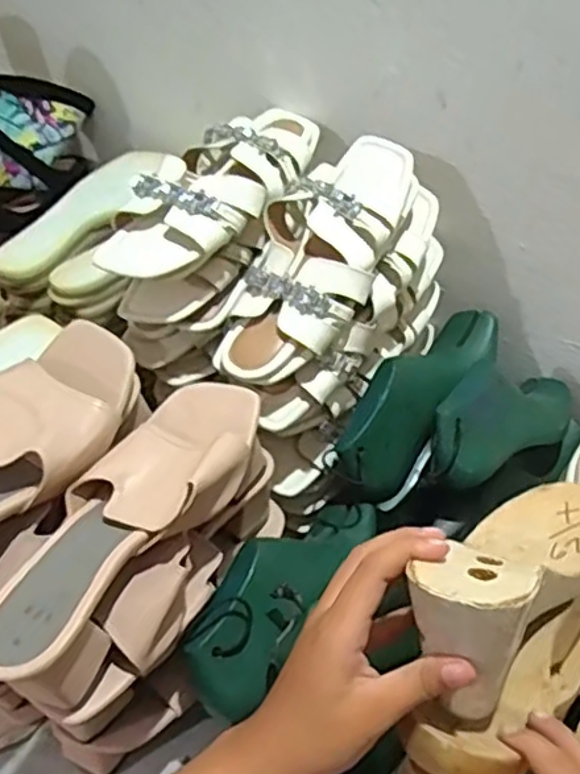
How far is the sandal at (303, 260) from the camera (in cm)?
61.9
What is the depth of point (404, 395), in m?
0.675
